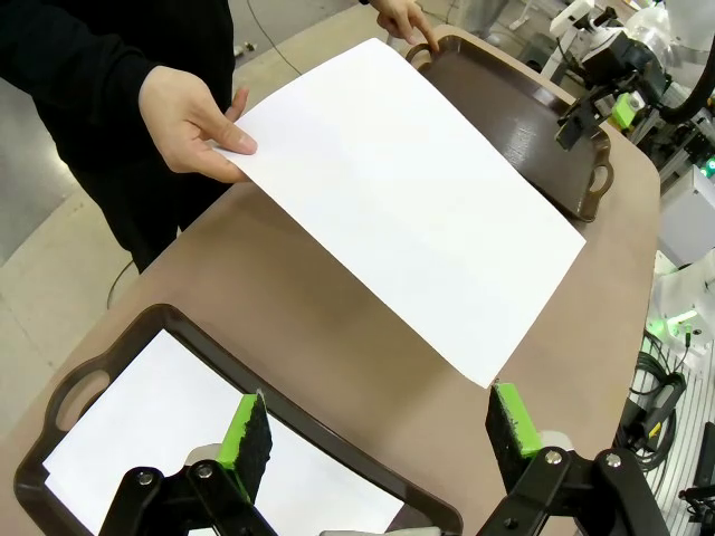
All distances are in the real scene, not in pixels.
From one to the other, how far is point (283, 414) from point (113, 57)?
384 mm

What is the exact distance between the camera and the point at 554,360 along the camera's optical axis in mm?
469

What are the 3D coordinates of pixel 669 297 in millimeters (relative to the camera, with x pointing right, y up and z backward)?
(664, -24, -696)

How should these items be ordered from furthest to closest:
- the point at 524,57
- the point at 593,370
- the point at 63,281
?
the point at 524,57, the point at 63,281, the point at 593,370

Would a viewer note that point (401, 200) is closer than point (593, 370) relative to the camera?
Yes

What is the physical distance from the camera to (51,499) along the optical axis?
0.285m

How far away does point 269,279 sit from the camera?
17.21 inches

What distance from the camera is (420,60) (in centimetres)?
66.3

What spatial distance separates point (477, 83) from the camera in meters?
0.668

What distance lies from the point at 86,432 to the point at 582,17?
703mm

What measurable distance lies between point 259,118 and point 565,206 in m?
0.460

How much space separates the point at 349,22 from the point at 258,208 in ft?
7.976

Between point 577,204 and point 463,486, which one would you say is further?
point 577,204

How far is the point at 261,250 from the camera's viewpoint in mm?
449

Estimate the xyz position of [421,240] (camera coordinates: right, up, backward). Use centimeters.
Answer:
(4.7, 3.7, -32.1)

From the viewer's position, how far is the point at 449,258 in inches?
12.75

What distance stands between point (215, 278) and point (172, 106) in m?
0.201

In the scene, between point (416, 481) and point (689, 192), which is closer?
point (416, 481)

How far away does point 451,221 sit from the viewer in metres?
0.334

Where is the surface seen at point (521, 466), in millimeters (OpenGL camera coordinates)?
(44, -50, -99)

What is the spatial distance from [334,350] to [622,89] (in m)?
0.414

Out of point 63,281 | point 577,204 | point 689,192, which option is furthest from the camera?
point 689,192

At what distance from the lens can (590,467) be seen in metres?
0.090
